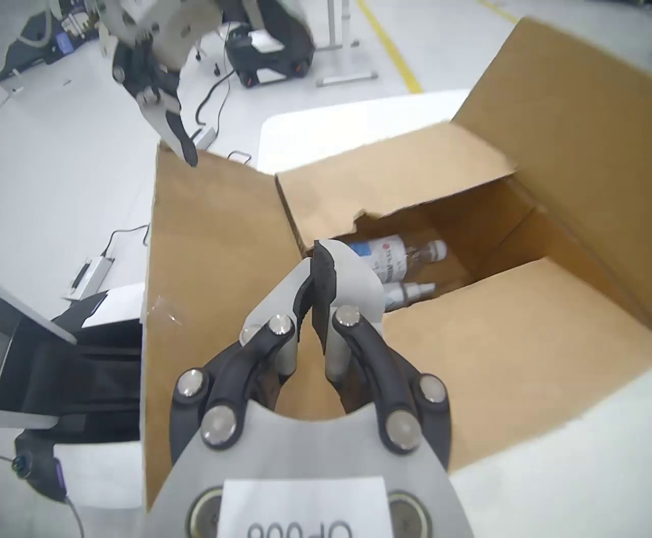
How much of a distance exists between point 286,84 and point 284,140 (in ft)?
5.723

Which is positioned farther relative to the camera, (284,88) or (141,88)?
(284,88)

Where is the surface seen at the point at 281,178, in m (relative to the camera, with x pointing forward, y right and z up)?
(0.276, -0.036, 0.098)

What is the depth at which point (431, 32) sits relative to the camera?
2.057 metres

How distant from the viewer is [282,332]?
0.081 metres

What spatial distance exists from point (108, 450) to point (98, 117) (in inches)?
95.03

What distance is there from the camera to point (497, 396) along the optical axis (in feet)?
0.523

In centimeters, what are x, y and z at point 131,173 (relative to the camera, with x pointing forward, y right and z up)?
(148.1, -112.0, 56.7)

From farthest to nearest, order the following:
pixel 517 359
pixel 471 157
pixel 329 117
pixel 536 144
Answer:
pixel 329 117 > pixel 471 157 > pixel 536 144 > pixel 517 359

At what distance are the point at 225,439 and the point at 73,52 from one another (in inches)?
187.49

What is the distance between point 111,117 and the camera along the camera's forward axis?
1.820 meters

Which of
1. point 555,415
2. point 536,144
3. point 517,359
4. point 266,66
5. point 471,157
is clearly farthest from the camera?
point 266,66

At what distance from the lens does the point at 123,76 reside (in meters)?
0.155

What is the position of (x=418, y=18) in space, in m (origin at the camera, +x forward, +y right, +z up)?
(2.248, 1.086, 2.506)

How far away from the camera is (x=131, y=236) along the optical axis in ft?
4.077

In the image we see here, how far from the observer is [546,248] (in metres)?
0.215

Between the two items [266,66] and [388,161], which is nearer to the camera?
[388,161]

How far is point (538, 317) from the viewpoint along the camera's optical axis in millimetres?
183

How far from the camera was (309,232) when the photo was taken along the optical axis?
0.226 m

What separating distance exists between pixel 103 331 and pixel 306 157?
72.9 cm

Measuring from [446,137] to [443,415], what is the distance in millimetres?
296

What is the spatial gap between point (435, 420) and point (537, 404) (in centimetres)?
15.5

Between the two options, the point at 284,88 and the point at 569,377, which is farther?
the point at 284,88
